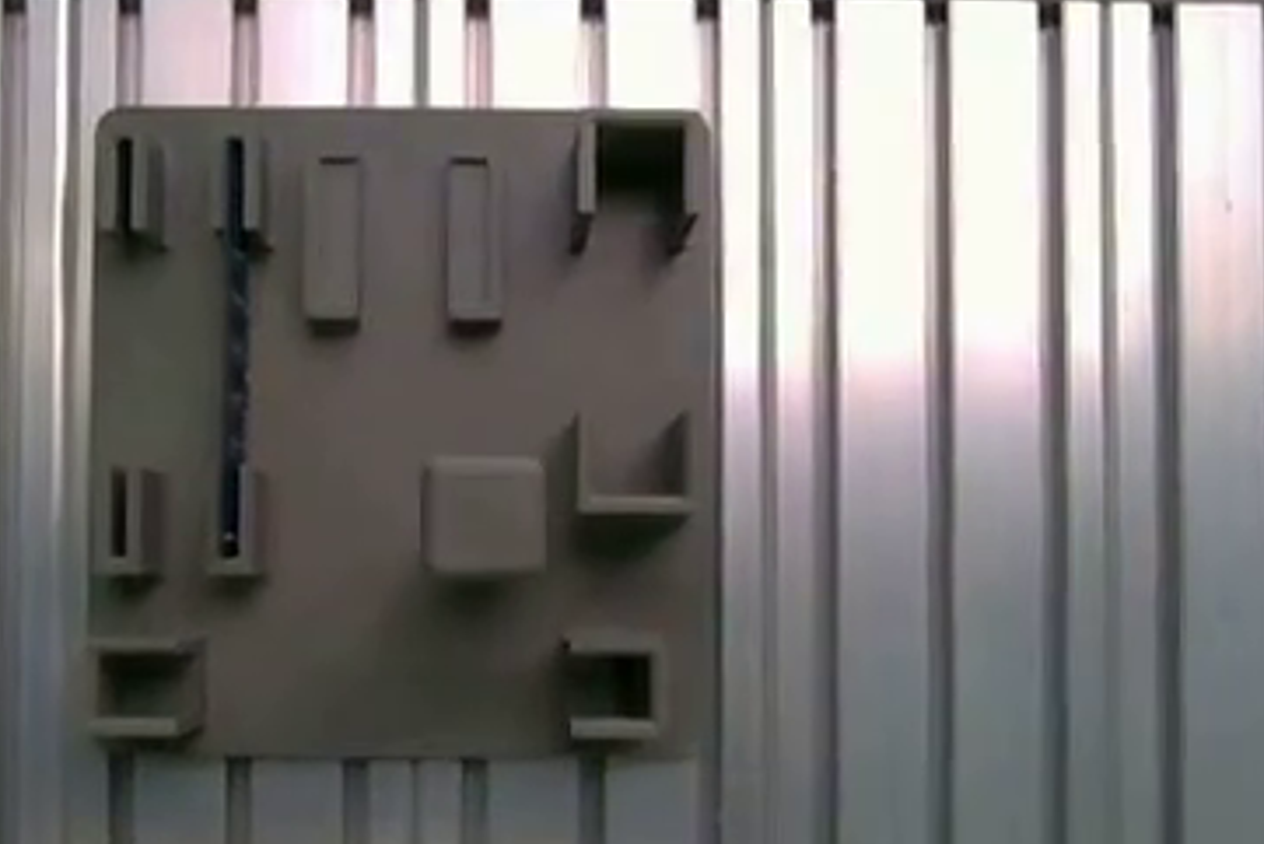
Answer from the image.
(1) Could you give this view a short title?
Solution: Fixture plate on grooved metal
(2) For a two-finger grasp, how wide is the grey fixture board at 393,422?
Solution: 20.8 centimetres
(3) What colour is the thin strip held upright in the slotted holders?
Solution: Dark blue
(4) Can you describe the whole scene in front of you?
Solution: A flat plate with rounded upper corners lies on a ribbed metal surface with long grooves. Slotted holders, brackets and raised blocks stick out of the plate, and a thin strip sits in one pair of slots. The metal to the right of the plate is bare and shines brightly towards the top.
